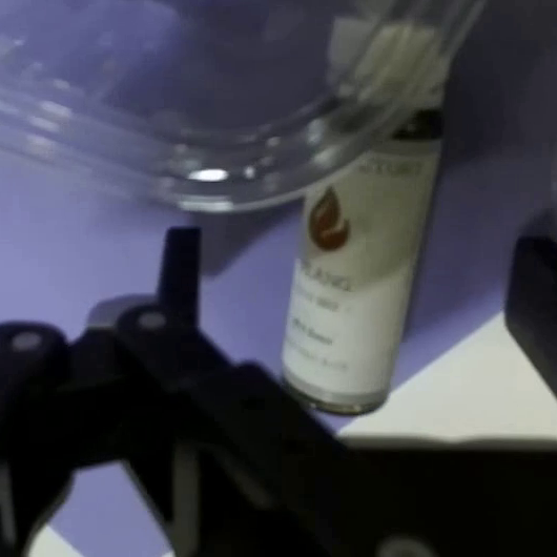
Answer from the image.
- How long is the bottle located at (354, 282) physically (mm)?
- 59 millimeters.
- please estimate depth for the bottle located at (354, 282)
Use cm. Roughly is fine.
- 16 centimeters.
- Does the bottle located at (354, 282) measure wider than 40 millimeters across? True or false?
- False.
